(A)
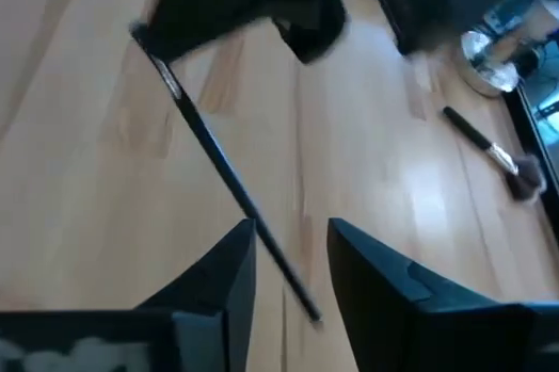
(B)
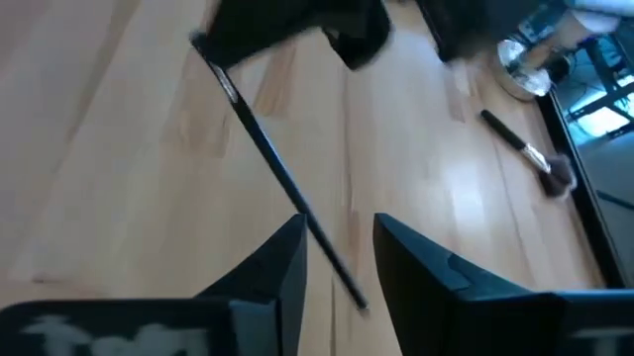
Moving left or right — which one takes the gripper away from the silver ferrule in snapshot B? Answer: left
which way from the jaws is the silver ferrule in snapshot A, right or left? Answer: right
